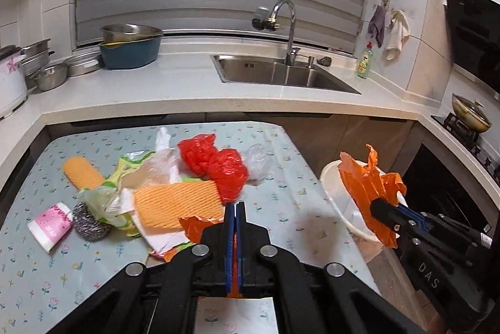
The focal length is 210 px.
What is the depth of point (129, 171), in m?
0.258
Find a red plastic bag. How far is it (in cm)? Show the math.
Location: (227, 170)
Edge pixels: (217, 152), (239, 194)
Span in pixels = sqrt((239 - 217)**2 + (194 - 152)**2) = 47 px
True span ~ 7.6 cm
Distance from the camera = focal length * true span / span in pixels = 210 * 7.6 / 47 = 34.0 cm
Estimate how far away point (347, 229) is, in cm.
32.1
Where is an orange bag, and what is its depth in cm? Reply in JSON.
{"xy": [363, 183], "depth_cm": 17.5}
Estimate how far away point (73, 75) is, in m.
0.661
